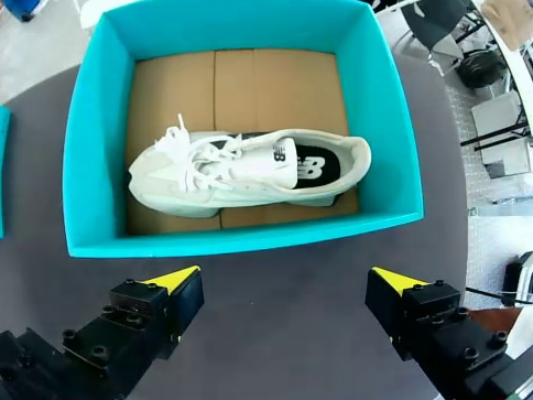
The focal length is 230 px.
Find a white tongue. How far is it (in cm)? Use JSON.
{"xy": [272, 163], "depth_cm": 22.6}
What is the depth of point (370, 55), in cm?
26.9
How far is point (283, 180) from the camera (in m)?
0.224
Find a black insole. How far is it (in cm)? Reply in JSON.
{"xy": [318, 164], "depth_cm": 27.3}
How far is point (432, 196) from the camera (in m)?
0.394
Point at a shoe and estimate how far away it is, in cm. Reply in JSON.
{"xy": [194, 174], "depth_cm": 22.2}
